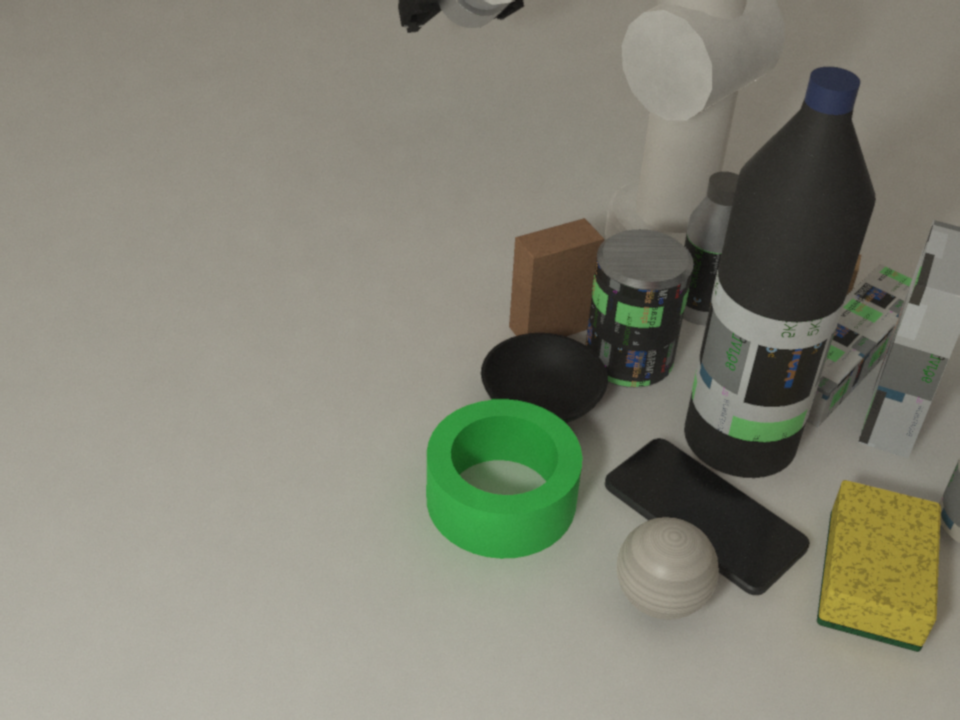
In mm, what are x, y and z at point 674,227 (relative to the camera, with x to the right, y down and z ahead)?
(173, -118, 1056)

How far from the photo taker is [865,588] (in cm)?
77.6

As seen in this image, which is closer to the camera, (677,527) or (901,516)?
(677,527)

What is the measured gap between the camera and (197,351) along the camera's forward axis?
0.975m

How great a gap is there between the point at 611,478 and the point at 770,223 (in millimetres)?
233

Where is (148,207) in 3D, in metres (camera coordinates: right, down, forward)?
(-0.313, -0.144, 1.120)

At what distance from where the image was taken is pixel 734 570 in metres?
0.819

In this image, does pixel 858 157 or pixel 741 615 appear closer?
pixel 858 157

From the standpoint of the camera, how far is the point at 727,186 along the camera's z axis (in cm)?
94.6

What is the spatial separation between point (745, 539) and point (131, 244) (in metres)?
0.604

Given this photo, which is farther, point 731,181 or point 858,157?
point 731,181

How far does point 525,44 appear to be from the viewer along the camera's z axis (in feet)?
4.533

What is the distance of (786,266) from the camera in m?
0.760

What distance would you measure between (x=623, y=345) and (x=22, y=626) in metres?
0.476

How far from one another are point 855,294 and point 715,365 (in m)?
0.219

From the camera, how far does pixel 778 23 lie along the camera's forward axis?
96.3 centimetres

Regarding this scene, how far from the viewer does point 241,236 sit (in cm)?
109.2

